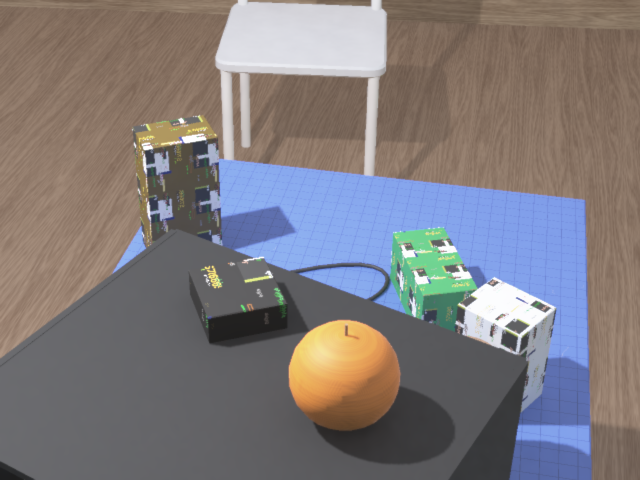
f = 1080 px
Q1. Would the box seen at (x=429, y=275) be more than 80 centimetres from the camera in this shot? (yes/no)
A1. yes

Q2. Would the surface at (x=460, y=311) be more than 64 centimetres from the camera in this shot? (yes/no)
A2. yes

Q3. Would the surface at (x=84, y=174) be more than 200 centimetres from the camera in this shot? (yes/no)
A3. yes

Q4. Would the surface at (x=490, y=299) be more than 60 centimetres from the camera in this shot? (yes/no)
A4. yes

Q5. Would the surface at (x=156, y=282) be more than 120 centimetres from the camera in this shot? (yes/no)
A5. no

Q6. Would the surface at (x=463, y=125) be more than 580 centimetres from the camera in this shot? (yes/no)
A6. no

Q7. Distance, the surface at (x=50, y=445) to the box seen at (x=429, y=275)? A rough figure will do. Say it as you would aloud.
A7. fifty-seven centimetres

